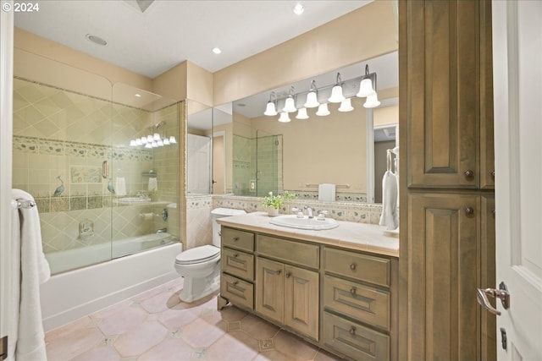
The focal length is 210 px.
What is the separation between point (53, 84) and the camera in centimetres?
226

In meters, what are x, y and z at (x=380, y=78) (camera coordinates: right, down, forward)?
(0.92, -0.86, 1.78)

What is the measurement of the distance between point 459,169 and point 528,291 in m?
0.57

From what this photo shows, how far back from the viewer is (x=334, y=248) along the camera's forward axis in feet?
4.42

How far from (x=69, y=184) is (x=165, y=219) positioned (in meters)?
1.08

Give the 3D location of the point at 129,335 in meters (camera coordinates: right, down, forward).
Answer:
(-1.09, 1.19, 1.63)

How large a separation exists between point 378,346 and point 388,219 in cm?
75

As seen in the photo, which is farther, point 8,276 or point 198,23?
point 198,23

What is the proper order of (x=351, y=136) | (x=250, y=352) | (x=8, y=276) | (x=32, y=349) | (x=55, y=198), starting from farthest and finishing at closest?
(x=55, y=198) → (x=351, y=136) → (x=250, y=352) → (x=32, y=349) → (x=8, y=276)

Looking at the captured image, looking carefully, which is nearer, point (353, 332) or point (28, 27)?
point (353, 332)

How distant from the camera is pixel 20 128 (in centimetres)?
209

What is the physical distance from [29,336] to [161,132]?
2345mm

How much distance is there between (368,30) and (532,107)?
174 centimetres

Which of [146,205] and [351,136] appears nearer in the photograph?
[351,136]

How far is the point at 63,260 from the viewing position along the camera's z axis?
6.72 feet

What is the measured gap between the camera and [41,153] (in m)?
2.20

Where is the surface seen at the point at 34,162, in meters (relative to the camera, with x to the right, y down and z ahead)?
(-2.41, -0.18, 2.16)

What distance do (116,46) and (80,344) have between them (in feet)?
9.41

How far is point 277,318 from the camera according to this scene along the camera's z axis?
1576 millimetres

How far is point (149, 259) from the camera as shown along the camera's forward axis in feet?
7.77

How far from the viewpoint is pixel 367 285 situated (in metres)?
1.23

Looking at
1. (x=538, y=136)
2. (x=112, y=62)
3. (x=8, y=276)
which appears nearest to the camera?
(x=538, y=136)

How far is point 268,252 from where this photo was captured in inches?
63.7
